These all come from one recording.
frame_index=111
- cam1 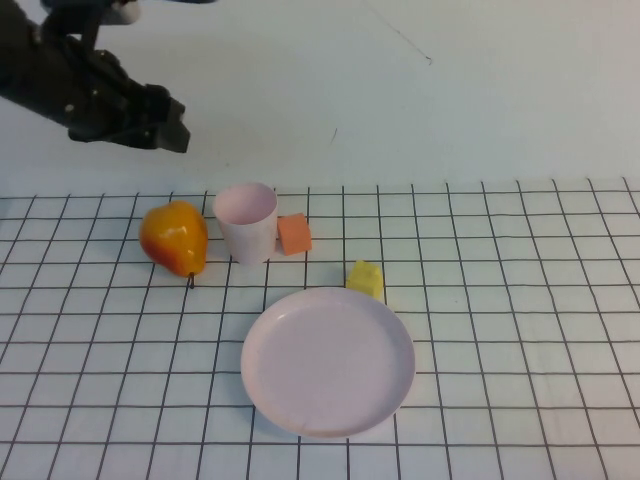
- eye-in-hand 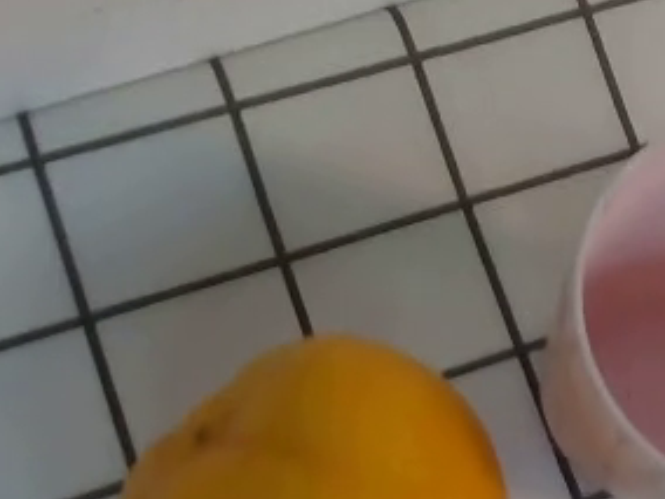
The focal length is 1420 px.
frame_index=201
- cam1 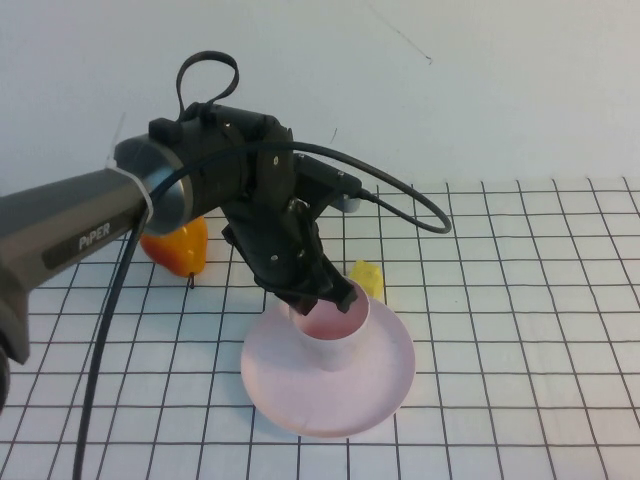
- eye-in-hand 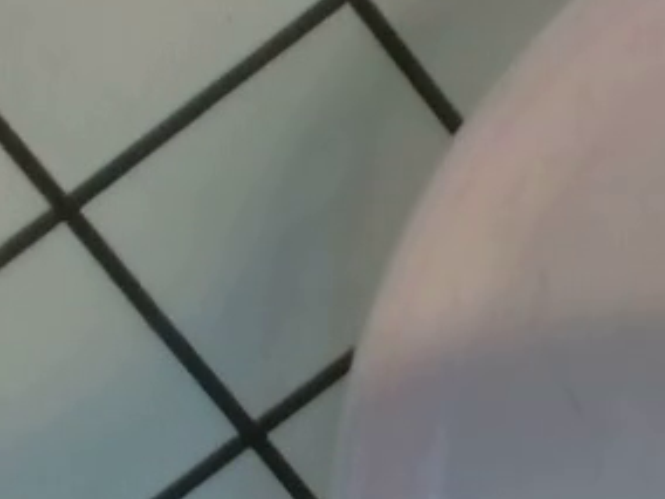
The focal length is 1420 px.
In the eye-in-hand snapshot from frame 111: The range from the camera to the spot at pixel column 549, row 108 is 15.9 in.
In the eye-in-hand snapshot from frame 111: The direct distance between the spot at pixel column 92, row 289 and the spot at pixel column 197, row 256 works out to 1.1 in.
